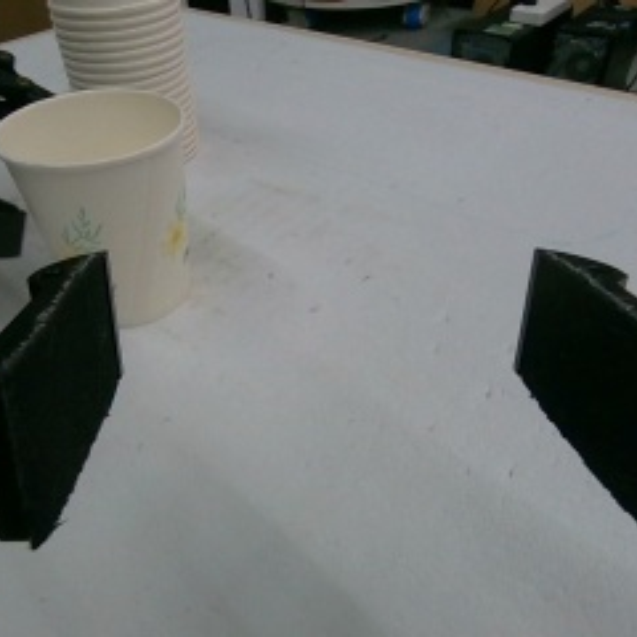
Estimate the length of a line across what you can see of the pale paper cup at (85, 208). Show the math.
True span: about 5.8 cm
Edge pixels: (30, 211), (184, 204)
Apparent span = sqrt((184 - 30)^2 + (211 - 204)^2) = 154 px
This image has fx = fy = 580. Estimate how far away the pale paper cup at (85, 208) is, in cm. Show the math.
Distance from the camera = focal length * true span / apparent span = 580 * 5.8 / 154 = 21.8 cm
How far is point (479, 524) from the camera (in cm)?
17.3
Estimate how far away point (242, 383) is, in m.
0.221
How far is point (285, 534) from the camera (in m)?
0.174
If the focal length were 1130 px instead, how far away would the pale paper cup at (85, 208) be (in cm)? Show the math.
Distance from the camera = focal length * true span / apparent span = 1130 * 5.8 / 154 = 42.6 cm
